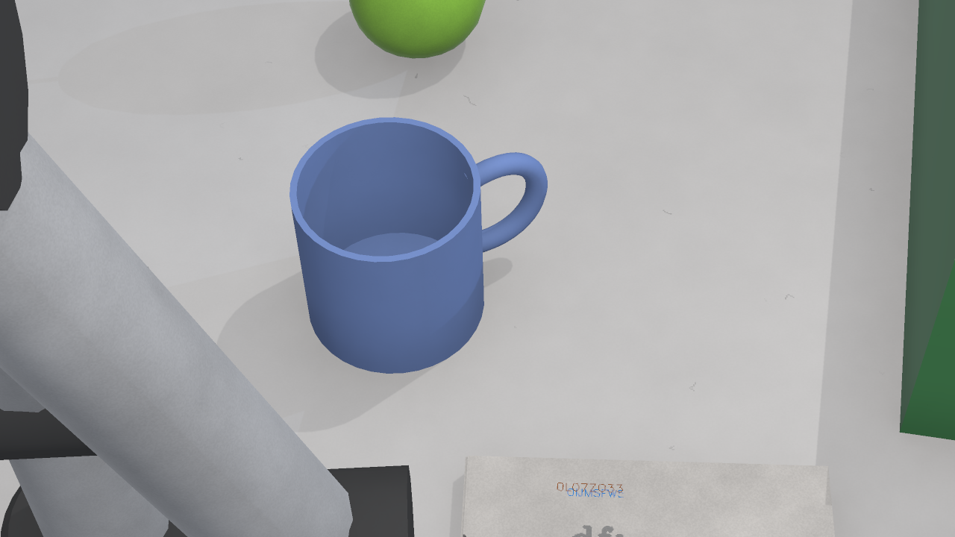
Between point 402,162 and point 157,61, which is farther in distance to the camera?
point 157,61

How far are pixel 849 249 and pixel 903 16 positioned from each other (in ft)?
0.538

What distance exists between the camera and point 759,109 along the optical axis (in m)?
0.855

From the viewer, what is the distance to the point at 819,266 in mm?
792

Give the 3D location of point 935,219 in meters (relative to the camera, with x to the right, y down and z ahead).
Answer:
(0.192, -0.021, 0.713)

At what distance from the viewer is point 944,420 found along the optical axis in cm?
72.2

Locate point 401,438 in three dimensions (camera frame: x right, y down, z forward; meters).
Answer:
(-0.033, 0.074, 0.738)

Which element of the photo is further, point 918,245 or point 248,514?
point 918,245

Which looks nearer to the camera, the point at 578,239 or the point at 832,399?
the point at 832,399

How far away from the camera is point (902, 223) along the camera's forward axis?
807mm

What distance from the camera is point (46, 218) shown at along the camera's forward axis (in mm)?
441

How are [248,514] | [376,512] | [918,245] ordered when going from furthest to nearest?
[918,245] > [376,512] > [248,514]

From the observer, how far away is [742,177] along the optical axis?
827mm

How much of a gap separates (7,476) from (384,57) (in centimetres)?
29.4

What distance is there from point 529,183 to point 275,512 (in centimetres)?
25.1

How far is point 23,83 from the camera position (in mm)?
437

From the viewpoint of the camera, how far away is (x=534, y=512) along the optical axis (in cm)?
69.9

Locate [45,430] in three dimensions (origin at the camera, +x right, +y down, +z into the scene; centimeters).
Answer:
(-14.4, 5.4, 56.7)

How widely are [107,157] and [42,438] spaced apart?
0.981ft

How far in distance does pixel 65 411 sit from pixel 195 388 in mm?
39

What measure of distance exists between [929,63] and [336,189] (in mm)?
291

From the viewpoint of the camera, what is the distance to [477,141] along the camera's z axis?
84.5cm

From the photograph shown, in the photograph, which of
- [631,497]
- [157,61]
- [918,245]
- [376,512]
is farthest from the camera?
[157,61]
